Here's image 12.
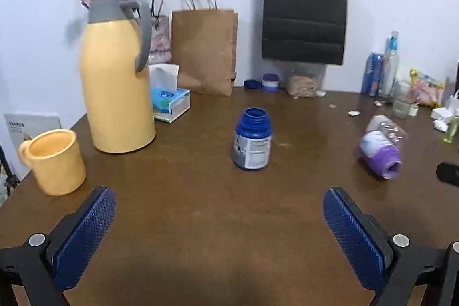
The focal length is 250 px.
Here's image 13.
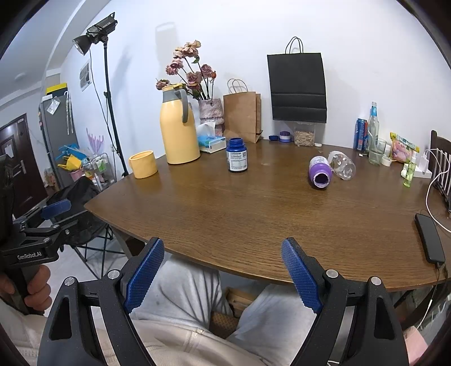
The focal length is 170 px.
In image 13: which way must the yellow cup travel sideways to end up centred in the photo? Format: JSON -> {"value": "right"}
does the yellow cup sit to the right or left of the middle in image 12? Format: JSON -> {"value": "left"}
